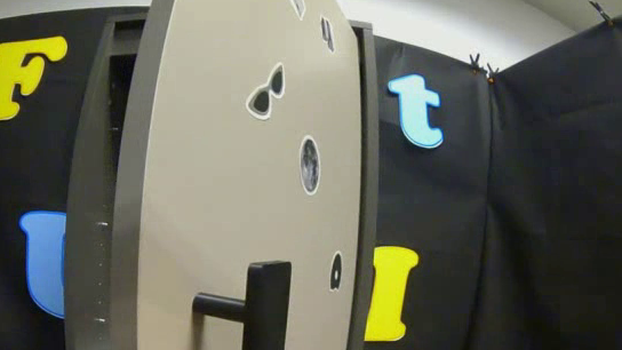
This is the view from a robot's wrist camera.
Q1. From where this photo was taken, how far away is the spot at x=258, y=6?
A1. 212 millimetres, roughly.

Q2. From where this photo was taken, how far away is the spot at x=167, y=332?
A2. 119 millimetres, roughly.

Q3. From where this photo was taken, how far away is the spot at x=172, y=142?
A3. 135 millimetres, roughly.

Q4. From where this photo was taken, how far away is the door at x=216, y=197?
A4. 160 millimetres, roughly.

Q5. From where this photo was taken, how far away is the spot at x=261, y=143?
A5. 204 millimetres, roughly.

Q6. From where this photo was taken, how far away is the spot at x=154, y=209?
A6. 124 millimetres, roughly.

